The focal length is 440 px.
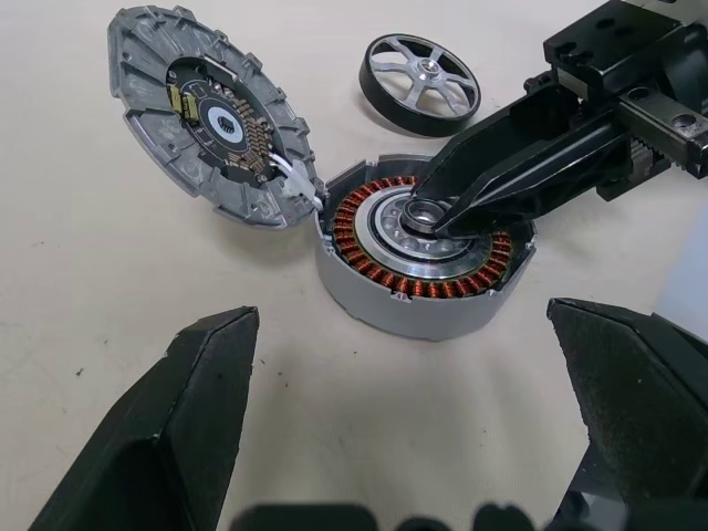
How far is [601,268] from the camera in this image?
21.4 centimetres

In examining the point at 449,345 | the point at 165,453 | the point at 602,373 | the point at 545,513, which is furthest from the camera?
the point at 449,345

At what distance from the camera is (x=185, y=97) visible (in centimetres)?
13.2

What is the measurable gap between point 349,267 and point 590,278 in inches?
4.97

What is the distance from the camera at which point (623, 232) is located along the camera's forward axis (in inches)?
9.22

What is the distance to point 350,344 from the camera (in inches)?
6.58

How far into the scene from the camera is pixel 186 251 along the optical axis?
18.5 cm

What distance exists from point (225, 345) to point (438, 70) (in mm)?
231

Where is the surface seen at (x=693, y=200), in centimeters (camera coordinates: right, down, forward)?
(20.2, -4.1, 25.7)

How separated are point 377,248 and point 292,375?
0.183ft

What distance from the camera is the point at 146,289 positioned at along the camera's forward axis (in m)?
0.172

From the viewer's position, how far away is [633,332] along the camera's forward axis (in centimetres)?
7.6

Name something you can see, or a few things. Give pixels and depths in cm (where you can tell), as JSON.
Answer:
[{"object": "short pale wire lead", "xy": [281, 163]}, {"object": "motor housing", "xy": [426, 249], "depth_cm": 16.6}]

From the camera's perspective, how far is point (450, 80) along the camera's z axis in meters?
0.258

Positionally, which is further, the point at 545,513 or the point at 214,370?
the point at 545,513

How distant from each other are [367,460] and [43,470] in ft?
0.317

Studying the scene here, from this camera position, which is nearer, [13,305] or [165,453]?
[165,453]

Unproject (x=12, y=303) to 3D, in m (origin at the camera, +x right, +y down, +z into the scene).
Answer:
(-0.129, 0.013, 0.161)
